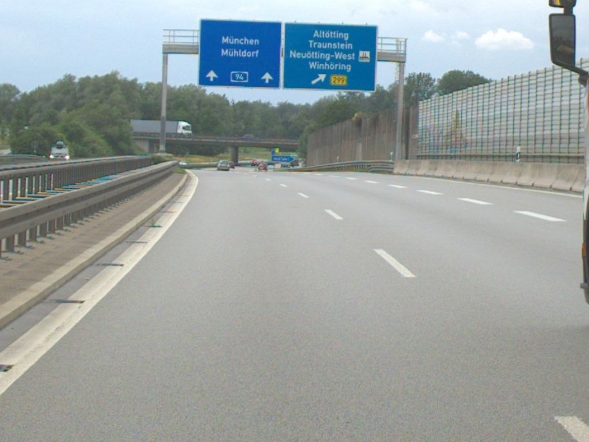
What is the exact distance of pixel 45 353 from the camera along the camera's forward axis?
16005 mm

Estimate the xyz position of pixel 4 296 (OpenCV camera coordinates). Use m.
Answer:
(-2.61, 0.67, 19.81)

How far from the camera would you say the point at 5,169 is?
36203mm

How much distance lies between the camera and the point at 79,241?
98.2ft

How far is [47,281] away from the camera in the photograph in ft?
73.9

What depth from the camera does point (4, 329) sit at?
17.0 m

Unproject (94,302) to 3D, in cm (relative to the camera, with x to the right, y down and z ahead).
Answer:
(-190, 77, 2092)

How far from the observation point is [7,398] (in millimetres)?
13285

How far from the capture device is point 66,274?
23747 millimetres

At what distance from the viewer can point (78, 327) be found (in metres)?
18.2

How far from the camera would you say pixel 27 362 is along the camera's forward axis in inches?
604
